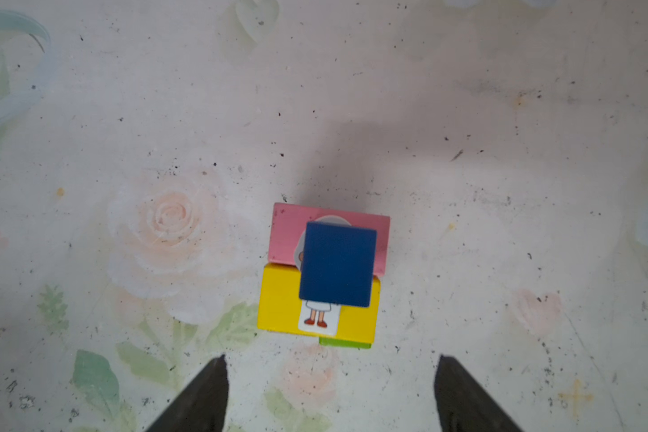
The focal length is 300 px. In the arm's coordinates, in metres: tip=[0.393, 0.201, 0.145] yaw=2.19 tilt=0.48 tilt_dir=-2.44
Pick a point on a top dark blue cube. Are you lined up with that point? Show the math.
Top dark blue cube: pixel (337, 262)
Going straight down, the gripper lands at: (333, 322)
Offset right in the image ≈ 0.003 m
Offset up in the image ≈ 0.028 m
Image right, in the arm's axes = (cos(yaw), sin(yaw)) = (cos(2.19), sin(2.19)) = (-0.580, 0.814)
Image up, in the arm's axes = (-sin(yaw), cos(yaw)) = (-0.814, -0.580)
Move = offset right × image right + offset up × image up = 0.003 × (-0.580, 0.814) + 0.028 × (-0.814, -0.580) = (-0.025, -0.014) m
Goal = tip + move = (0.393, 0.201) + (-0.025, -0.014) = (0.368, 0.187) m
Distance to move = √((-0.025)² + (-0.014)²) = 0.029 m
Lined up (within 0.02 m)? 0.029 ≥ 0.02, so no
